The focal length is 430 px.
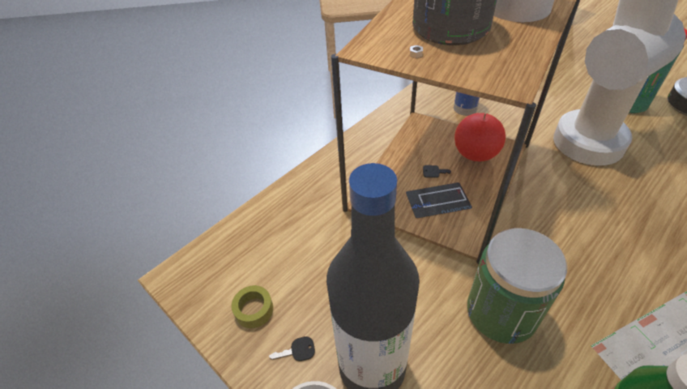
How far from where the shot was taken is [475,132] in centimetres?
64.8

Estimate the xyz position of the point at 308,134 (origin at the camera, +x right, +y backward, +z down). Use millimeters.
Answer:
(-148, -1820, -253)

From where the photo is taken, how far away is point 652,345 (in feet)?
1.611

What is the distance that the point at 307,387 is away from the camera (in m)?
0.387

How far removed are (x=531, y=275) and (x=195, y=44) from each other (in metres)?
2.372

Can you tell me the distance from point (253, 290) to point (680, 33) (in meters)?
0.646

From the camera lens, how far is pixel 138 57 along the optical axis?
2.316m

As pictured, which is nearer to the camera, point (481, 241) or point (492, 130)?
point (481, 241)

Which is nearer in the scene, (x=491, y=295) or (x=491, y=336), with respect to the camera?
(x=491, y=295)

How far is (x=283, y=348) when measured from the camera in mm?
510

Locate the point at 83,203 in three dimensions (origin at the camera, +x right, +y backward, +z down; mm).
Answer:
(-964, -1610, 35)

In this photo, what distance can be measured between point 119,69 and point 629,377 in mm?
2481

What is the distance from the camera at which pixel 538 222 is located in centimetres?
61.6

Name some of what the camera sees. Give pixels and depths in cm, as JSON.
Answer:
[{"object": "key", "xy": [298, 349], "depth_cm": 50.4}, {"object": "card", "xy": [438, 200], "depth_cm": 64.3}, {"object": "bottle", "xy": [373, 287], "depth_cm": 31.6}]

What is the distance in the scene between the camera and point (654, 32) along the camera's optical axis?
1.796ft

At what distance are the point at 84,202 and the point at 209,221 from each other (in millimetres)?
507

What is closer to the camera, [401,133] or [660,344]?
[660,344]

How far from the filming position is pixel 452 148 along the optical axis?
71.9 centimetres
